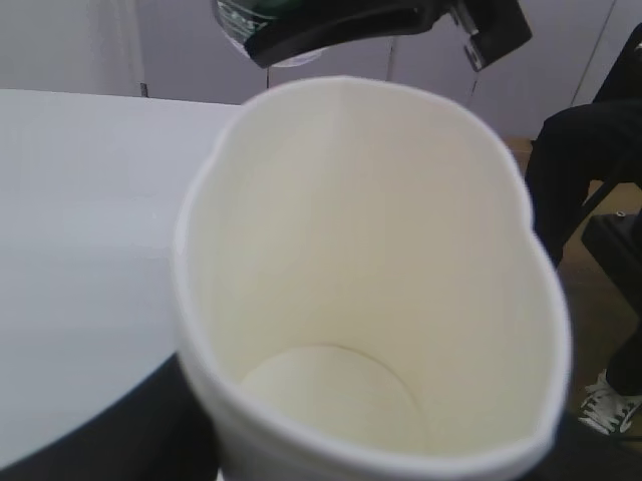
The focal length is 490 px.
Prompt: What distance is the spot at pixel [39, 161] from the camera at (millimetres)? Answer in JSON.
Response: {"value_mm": 419}

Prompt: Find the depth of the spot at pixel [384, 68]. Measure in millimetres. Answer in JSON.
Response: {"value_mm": 1608}

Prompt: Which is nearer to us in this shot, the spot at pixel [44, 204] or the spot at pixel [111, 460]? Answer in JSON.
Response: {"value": "spot at pixel [111, 460]"}

